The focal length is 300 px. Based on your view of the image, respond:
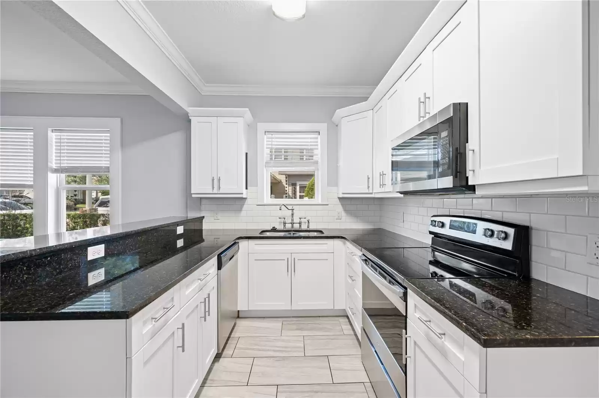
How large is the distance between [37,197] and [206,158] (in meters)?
2.12

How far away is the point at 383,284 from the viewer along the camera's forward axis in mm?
1751

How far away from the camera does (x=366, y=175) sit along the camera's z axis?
3174 mm

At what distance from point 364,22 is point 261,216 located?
92.9 inches

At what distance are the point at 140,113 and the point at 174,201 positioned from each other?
3.79 ft

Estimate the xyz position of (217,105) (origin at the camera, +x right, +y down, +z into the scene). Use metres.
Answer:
(-1.02, -1.17, 3.79)

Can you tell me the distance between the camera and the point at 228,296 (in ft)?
8.84

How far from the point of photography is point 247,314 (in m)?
3.27

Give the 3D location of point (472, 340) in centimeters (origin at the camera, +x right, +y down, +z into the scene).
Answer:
(53, 43, 93)

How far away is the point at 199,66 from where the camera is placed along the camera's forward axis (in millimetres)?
3205

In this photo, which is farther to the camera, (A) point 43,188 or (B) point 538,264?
(A) point 43,188

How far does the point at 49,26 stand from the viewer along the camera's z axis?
248 cm

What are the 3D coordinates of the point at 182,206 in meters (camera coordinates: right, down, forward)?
(-1.45, 0.09, 3.76)

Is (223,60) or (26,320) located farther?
(223,60)

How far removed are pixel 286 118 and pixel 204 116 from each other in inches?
39.5

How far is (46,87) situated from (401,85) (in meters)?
4.04

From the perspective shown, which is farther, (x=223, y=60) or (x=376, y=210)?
(x=376, y=210)

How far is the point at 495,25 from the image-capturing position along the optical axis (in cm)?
121

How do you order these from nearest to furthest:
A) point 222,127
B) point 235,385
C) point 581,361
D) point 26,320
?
point 581,361 → point 26,320 → point 235,385 → point 222,127

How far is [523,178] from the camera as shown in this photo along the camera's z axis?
1.06m

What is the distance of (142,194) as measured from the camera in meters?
3.73

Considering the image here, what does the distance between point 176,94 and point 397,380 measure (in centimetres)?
304

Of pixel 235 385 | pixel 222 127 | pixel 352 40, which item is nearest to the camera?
pixel 235 385
